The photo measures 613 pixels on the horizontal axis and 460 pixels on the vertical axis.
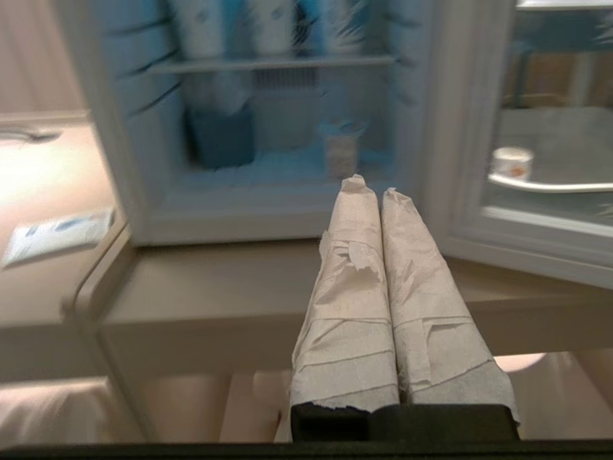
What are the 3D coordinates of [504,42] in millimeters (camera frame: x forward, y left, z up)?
(342, -169, 159)

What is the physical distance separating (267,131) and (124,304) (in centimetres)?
33.1

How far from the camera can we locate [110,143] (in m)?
0.465

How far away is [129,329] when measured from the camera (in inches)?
17.64

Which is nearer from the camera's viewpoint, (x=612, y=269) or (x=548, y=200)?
(x=612, y=269)

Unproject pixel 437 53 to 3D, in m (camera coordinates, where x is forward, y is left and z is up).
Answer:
(0.366, -0.118, 0.157)

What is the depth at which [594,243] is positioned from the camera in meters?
0.384

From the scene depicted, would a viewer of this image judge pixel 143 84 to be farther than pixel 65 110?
No

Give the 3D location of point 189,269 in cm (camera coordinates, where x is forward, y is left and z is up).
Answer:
(50.4, 13.5, -4.6)

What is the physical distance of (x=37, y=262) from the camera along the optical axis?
1.773 feet

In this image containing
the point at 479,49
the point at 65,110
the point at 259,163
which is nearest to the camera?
the point at 479,49

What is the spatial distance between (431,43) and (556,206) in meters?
0.295

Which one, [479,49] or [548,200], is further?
[548,200]

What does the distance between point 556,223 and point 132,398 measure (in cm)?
53.1

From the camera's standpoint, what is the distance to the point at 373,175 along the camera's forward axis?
0.564 m

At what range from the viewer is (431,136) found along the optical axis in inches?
15.99

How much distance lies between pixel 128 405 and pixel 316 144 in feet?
1.462

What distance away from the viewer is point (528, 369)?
2.092ft

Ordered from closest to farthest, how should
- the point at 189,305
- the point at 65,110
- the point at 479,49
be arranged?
the point at 479,49
the point at 189,305
the point at 65,110

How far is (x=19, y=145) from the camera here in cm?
93.3

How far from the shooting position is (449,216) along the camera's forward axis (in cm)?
43.5

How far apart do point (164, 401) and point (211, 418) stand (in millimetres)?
220

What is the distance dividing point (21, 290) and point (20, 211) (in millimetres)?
223
